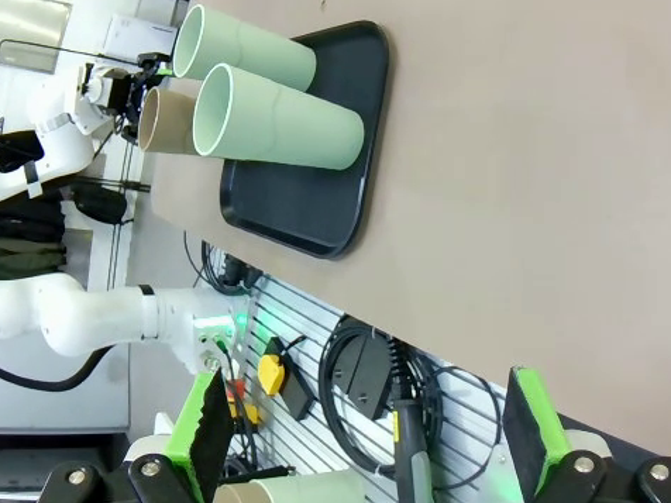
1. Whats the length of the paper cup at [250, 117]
0.17 m
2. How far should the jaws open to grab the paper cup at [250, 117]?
0.07 m
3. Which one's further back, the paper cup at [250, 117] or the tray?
the tray
